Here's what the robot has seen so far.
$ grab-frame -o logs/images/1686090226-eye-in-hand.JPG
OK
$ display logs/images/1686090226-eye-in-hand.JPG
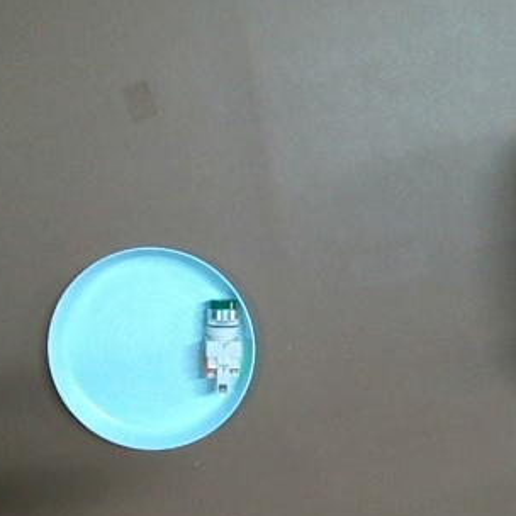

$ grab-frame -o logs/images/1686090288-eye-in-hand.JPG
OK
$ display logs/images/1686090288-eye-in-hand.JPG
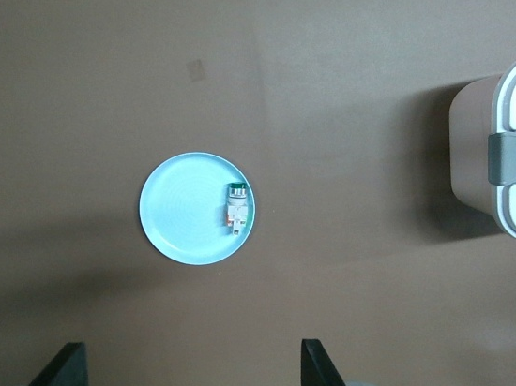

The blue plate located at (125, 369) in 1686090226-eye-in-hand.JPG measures 0.19 meters across.
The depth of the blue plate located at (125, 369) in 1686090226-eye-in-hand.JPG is 0.61 meters.
